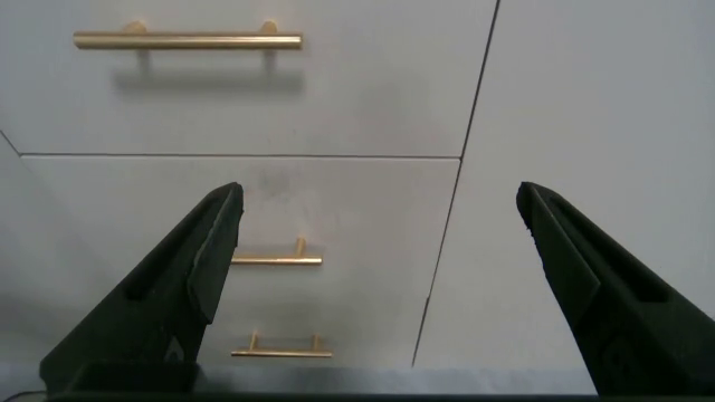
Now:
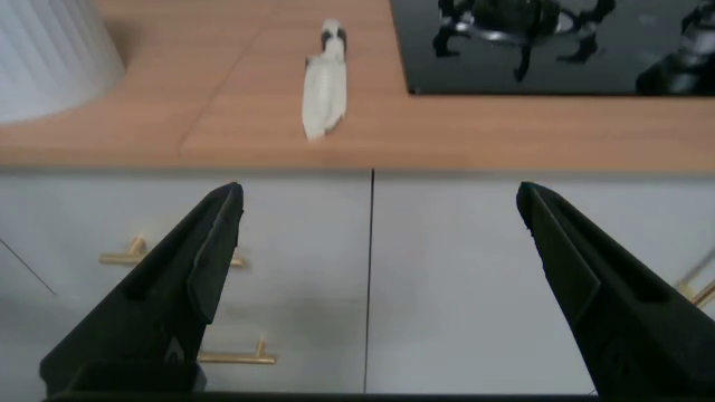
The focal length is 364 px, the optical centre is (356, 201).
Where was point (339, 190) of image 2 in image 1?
out of view
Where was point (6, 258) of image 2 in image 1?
out of view
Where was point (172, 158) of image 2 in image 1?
out of view
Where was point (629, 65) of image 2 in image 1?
out of view
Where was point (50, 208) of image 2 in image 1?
out of view
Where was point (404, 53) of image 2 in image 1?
out of view
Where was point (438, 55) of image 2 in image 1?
out of view
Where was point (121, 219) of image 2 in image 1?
out of view
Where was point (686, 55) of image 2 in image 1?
out of view
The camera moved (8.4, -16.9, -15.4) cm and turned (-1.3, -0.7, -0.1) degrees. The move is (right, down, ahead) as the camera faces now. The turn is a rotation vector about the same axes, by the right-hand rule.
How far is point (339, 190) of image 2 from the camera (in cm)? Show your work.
Match in image 1: out of view, so can't triangulate
Estimated depth: about 34.4 cm
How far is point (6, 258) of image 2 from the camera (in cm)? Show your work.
Match in image 1: out of view, so can't triangulate
Estimated depth: about 42.4 cm
